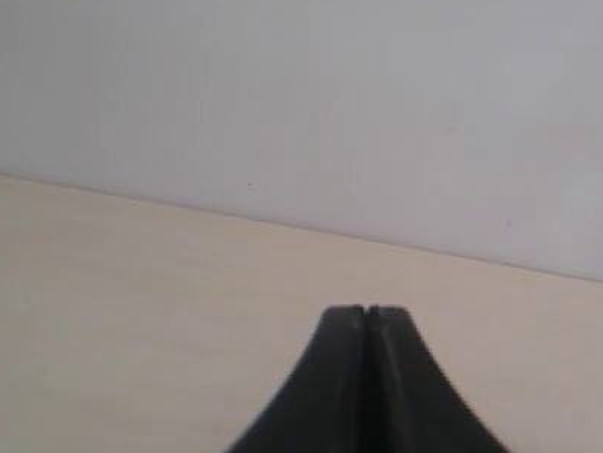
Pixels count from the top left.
Who's farther from the camera here, the surface at 390,355 or the surface at 366,15? Reply in plain English.
Of the pair the surface at 390,355 and the surface at 366,15, the one farther out is the surface at 366,15.
How far does the surface at 155,217 sit from the surface at 506,193, in cm? Reply in plain English.
The surface at 506,193 and the surface at 155,217 are 33.2 cm apart.
Say how far the surface at 498,85 is from the surface at 453,20. Use cm. Reply in plain English.
Measured in 3D, the distance from the surface at 498,85 to the surface at 453,20 is 7.4 cm.
Would you say the surface at 506,193 lies more than 52 cm from where the camera is?
Yes.
